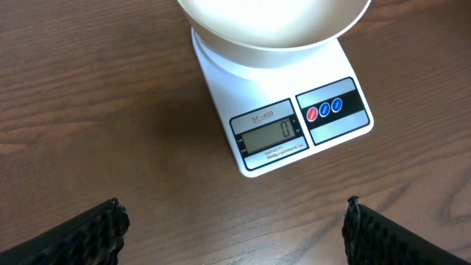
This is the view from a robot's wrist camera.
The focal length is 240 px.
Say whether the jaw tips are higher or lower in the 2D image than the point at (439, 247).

Higher.

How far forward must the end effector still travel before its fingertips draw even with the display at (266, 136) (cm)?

14.2 cm.

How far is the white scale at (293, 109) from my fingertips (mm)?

170 mm.

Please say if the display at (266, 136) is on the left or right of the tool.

Right.

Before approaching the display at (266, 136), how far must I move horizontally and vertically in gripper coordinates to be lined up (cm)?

Right by 2.9 cm, down by 3.6 cm.

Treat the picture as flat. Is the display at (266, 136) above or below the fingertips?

Above.

